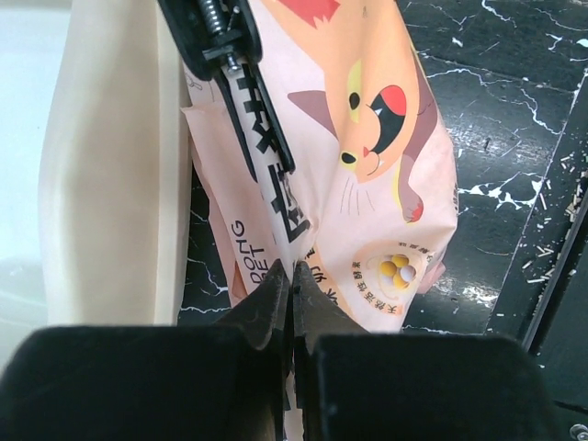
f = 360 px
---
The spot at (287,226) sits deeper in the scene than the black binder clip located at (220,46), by 0.023 meters.
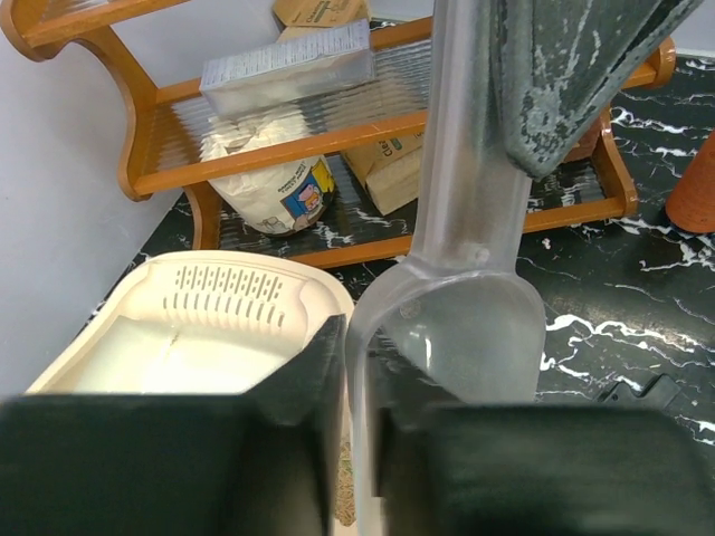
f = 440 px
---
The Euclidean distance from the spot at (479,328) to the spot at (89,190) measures 0.537 meters.
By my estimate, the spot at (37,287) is 0.500 meters from the camera.
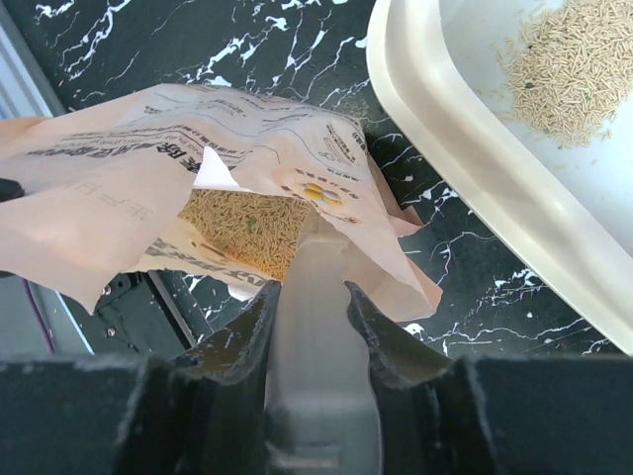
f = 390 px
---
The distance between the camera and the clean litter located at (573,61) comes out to 0.284 meters.
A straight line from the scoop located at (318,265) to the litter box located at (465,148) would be 0.119 meters long.
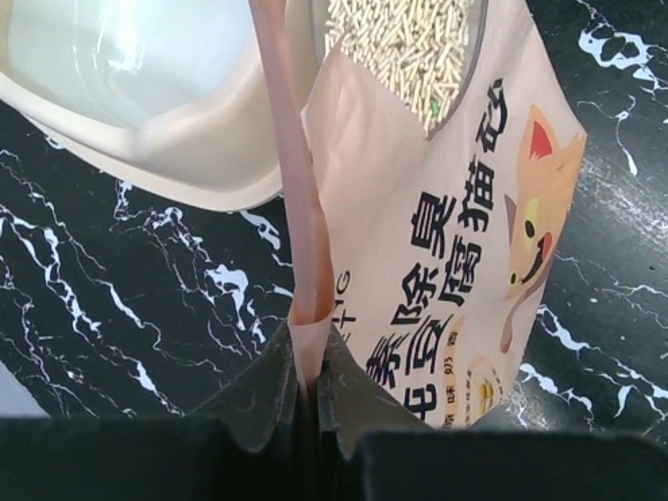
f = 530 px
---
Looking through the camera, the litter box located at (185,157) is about 0.279 meters away.
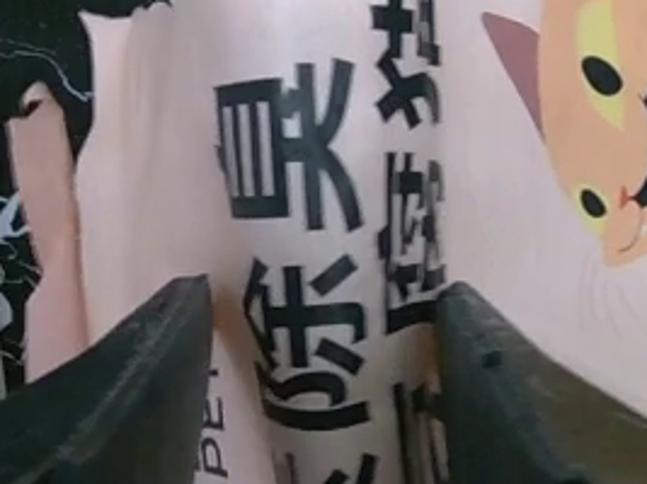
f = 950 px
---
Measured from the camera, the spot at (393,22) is 0.129 meters away.
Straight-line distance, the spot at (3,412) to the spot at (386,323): 0.056 meters.
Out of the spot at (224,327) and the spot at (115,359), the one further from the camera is the spot at (224,327).
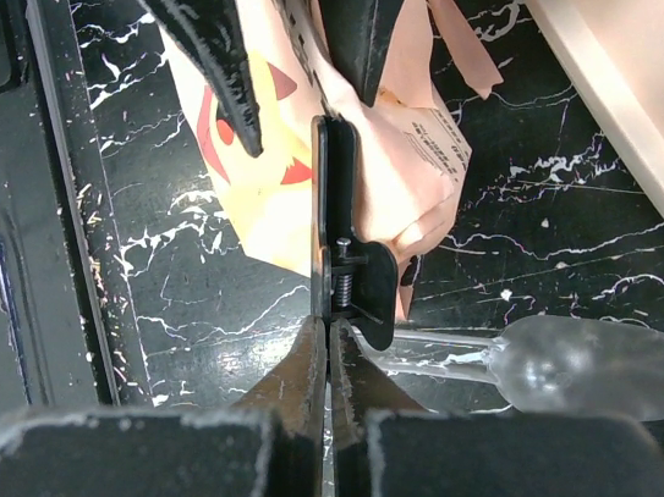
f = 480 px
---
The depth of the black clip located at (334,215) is 0.152 meters.
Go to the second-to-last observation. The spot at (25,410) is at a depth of 0.093 meters.
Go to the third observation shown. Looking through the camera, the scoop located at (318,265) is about 0.147 meters away.
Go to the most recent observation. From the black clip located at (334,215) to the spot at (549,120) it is 0.202 meters.
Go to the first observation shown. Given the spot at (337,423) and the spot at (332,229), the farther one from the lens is the spot at (332,229).
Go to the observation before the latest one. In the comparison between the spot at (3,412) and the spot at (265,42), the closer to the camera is the spot at (3,412).
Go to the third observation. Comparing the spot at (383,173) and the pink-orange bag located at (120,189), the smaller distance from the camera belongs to the pink-orange bag located at (120,189).
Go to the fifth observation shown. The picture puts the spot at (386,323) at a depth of 0.132 meters.
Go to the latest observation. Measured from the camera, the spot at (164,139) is 0.350 meters away.
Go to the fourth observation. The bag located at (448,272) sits 0.198 meters from the camera.
